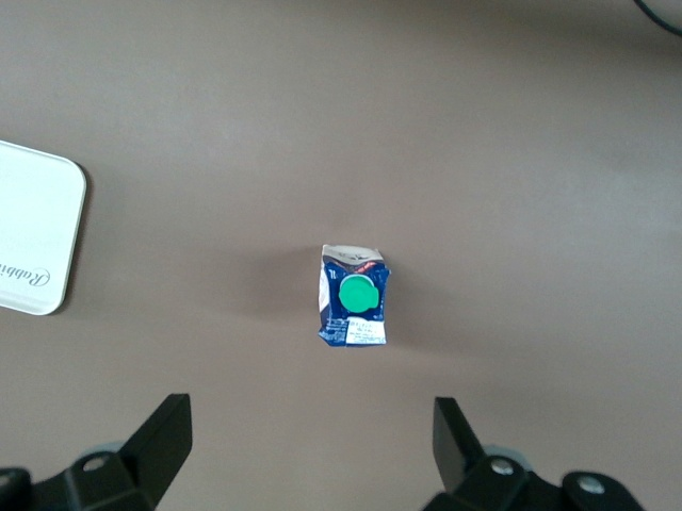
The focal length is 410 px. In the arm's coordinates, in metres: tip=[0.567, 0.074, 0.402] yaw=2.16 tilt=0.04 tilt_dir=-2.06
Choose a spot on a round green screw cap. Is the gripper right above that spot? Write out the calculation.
Round green screw cap: at (358, 295)
Where the gripper would land: (333, 303)
Gap right in the image ~ 0.022 m
Gap up in the image ~ 0.008 m
Image right, in the arm's axes = (cos(yaw), sin(yaw)) = (cos(2.16), sin(2.16)) = (-0.556, 0.831)
Image up, in the arm's axes = (-sin(yaw), cos(yaw)) = (-0.831, -0.556)
Move = gap right * image right + gap up * image up = 0.022 * (-0.556, 0.831) + 0.008 * (-0.831, -0.556) = (-0.019, 0.014) m
New position = tip + move = (0.567, 0.074) + (-0.019, 0.014) = (0.548, 0.088) m
Distance to move = sqrt((-0.019)**2 + 0.014**2) = 0.024 m
Lined up (within 0.02 m)? 0.024 >= 0.02, so no
